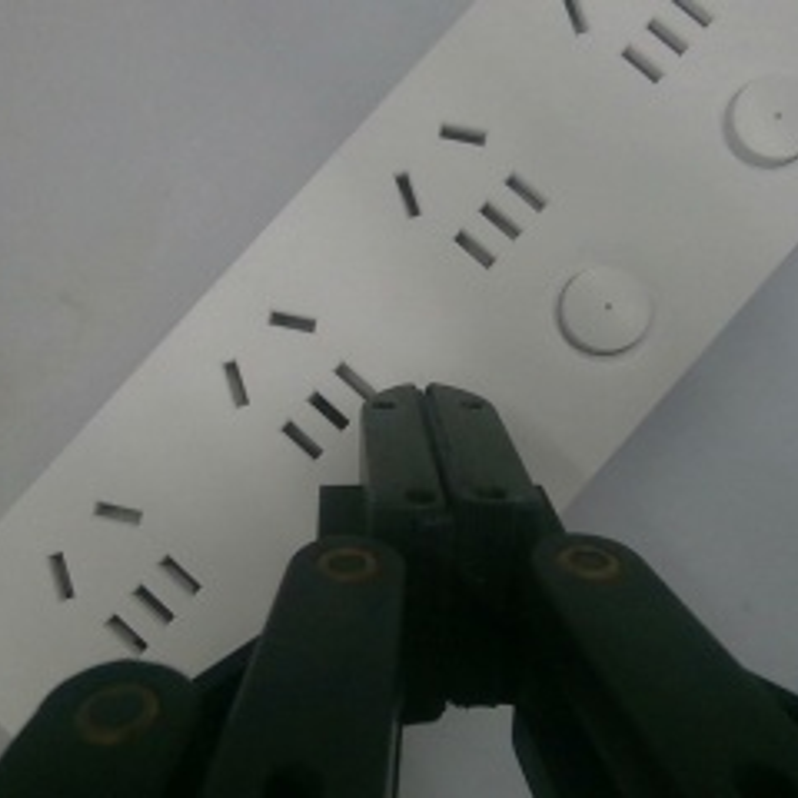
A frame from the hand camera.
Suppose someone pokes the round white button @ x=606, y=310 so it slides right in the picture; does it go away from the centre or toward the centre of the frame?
away from the centre
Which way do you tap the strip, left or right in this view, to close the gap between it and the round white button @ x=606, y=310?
right
